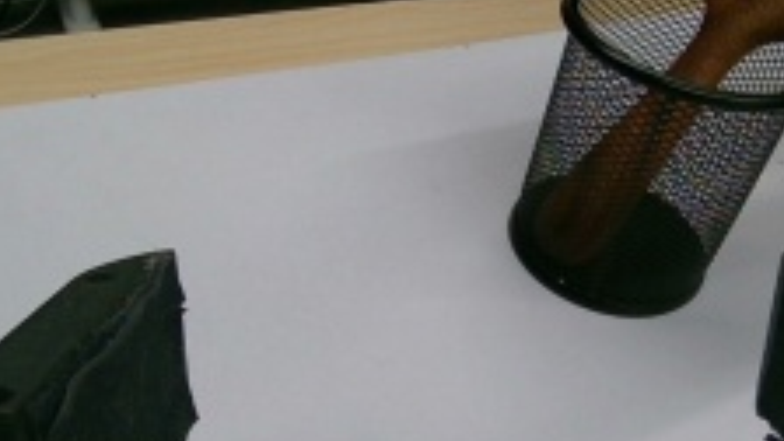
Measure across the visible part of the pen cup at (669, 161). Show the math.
Actual size ≈ 7.5 cm
Endpoints: (551, 98), (743, 200)
Apparent size = √((743 − 551)² + (200 − 98)²) = 217 px
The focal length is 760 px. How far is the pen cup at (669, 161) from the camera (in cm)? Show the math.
Depth = focal length × actual size / apparent size = 760 × 7.5 / 217 = 26.3 cm
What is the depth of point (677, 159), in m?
0.243
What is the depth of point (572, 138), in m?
0.263
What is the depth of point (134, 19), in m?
1.639
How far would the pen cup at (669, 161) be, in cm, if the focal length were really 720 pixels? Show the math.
Depth = focal length × actual size / apparent size = 720 × 7.5 / 217 = 24.9 cm
